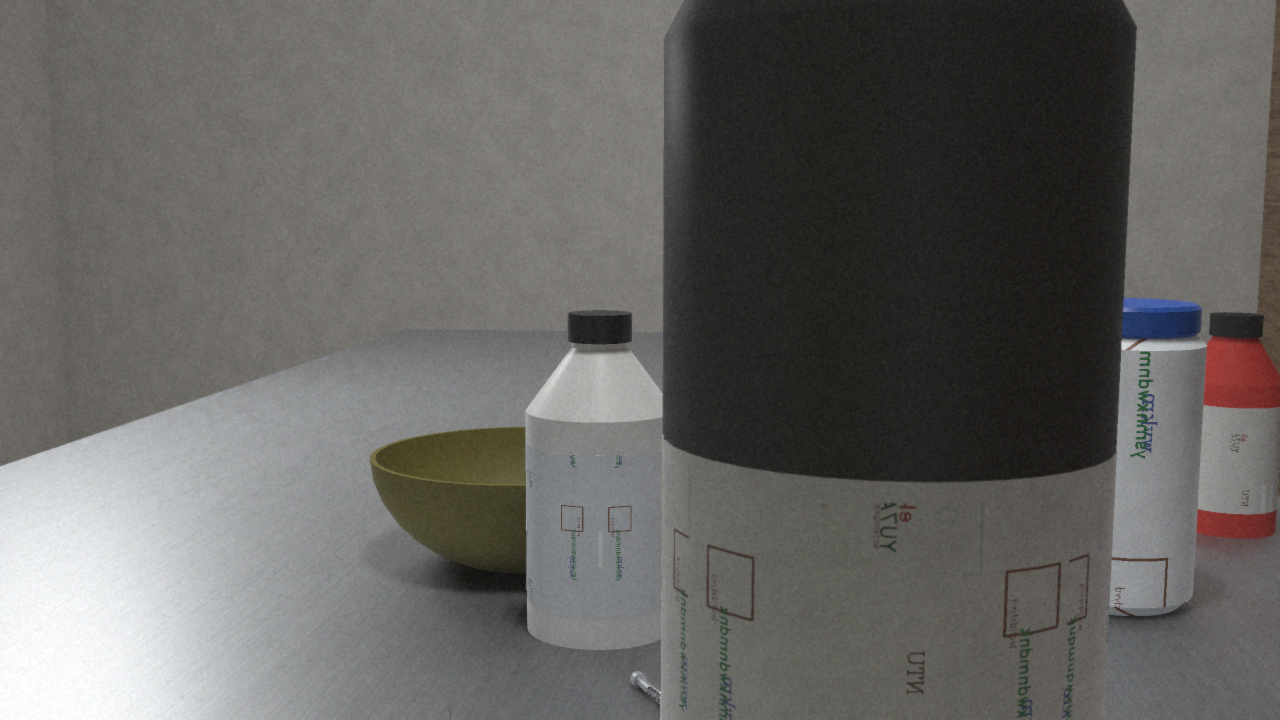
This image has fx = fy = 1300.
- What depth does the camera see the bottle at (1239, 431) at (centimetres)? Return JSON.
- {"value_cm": 77.4}
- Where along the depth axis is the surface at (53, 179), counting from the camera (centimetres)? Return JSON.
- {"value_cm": 373.2}
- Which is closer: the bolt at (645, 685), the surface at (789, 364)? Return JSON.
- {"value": "surface at (789, 364)"}
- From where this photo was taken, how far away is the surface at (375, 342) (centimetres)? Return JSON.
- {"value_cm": 184.0}
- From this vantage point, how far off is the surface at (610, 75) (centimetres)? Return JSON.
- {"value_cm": 311.8}
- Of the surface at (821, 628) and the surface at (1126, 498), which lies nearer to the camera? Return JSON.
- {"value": "surface at (821, 628)"}
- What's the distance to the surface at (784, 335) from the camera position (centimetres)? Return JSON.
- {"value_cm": 22.0}
